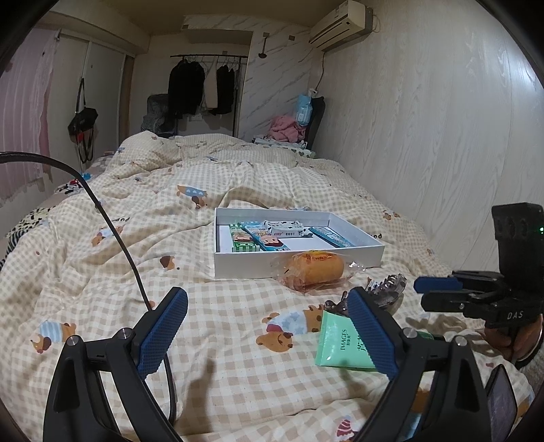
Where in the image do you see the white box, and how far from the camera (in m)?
(243, 265), 0.254 m

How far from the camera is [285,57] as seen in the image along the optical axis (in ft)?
5.248

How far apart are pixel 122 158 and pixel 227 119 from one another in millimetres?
1992

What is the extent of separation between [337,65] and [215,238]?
68.41 inches

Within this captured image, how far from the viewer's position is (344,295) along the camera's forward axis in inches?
8.01

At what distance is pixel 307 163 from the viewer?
117.8cm

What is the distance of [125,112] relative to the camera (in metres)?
1.927

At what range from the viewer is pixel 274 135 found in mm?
1580

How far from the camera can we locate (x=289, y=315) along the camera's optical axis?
0.183 metres

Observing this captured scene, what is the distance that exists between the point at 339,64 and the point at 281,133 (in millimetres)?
792

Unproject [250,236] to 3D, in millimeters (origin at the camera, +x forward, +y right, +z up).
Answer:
(358, -28, -7)

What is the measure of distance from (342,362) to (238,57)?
273.2cm

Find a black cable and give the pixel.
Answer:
(113,231)

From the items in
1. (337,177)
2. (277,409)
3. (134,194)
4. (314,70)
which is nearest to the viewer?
(277,409)

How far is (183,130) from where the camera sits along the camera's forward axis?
235.3 centimetres

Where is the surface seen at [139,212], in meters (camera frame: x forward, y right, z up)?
(0.330, -0.230, 0.036)

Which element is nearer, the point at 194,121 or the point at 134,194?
the point at 134,194

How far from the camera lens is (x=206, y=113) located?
2.275m

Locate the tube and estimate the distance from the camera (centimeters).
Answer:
(340, 343), 15.2 centimeters

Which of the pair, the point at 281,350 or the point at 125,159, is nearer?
the point at 281,350
